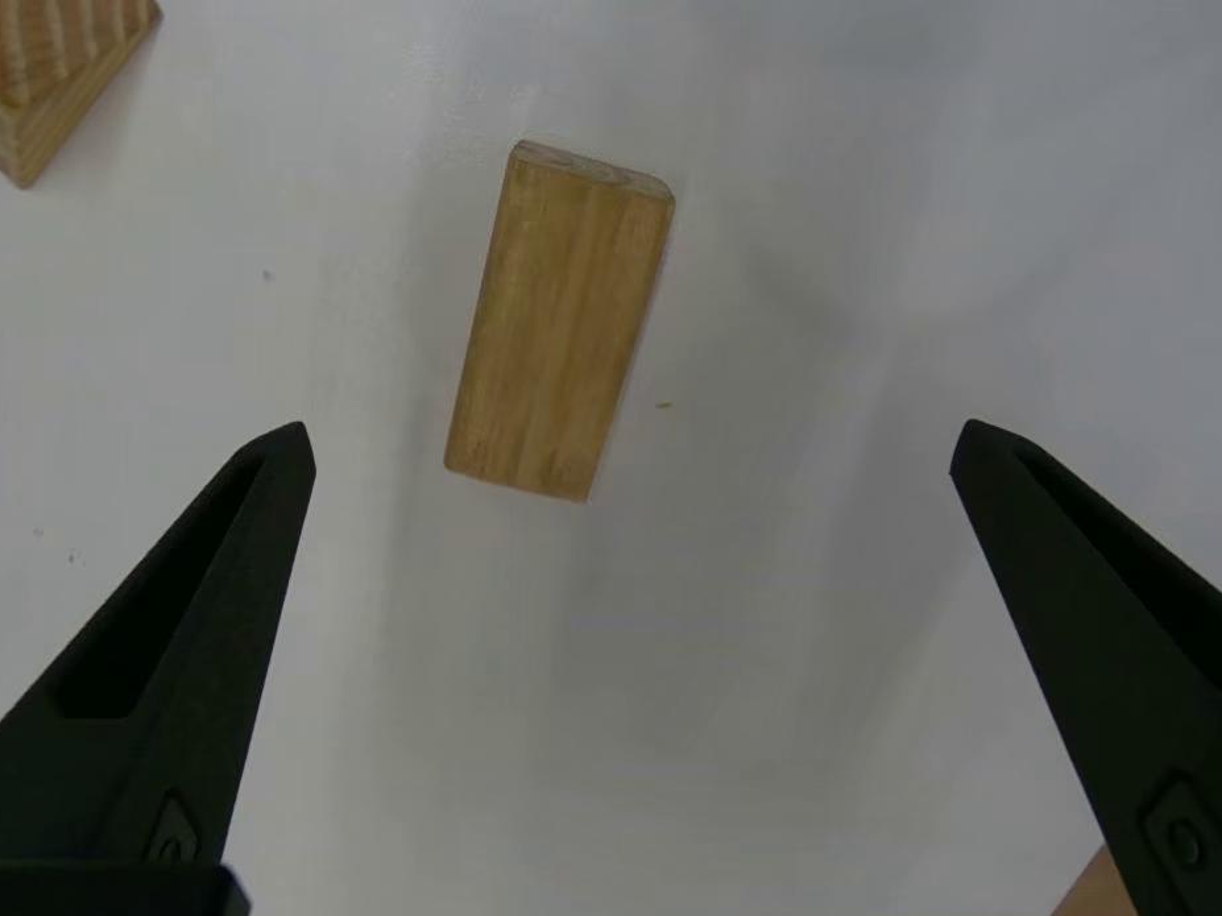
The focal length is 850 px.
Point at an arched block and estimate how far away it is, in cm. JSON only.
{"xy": [560, 320], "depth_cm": 15.2}
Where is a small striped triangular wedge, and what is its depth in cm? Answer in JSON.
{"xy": [20, 67], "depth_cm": 14.7}
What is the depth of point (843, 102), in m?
0.162
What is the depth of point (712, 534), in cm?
20.5
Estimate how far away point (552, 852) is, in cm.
25.6
